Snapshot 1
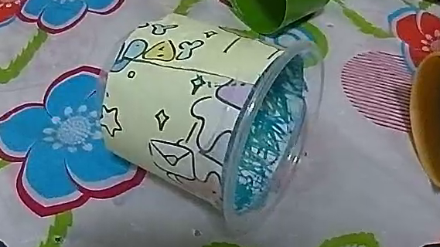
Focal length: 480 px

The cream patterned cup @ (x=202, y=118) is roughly 6 centimeters across.
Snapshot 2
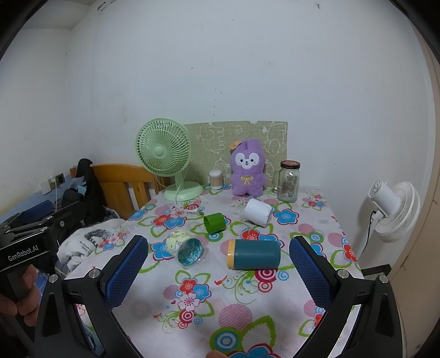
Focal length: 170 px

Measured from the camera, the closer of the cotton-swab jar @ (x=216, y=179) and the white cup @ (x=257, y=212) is the white cup.
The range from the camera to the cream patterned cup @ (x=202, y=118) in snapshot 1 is 16 centimeters.
